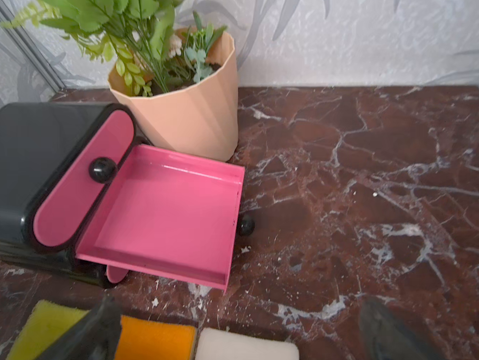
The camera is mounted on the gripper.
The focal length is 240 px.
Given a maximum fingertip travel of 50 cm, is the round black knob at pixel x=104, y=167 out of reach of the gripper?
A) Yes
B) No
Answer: B
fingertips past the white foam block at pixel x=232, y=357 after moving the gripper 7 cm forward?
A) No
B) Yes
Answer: A
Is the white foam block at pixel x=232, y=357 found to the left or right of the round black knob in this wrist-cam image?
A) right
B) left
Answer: A
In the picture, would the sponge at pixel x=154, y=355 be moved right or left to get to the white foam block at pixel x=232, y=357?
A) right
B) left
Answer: A
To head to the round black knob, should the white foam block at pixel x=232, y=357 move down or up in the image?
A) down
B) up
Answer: B
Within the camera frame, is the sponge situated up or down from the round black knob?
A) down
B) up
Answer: A
